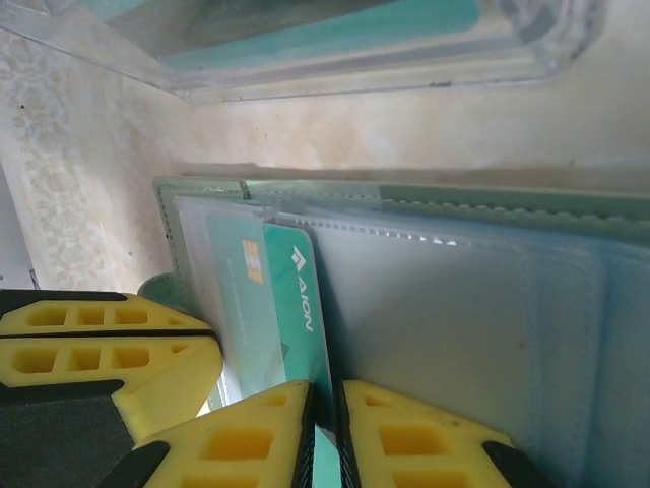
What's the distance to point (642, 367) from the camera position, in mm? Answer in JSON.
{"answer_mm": 49}

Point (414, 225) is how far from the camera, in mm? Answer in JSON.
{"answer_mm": 69}

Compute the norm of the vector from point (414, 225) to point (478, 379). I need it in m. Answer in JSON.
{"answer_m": 0.029}

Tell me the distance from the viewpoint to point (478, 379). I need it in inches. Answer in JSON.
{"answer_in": 2.7}

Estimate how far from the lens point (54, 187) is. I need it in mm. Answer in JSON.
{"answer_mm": 307}

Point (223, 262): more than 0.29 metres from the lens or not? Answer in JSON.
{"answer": false}

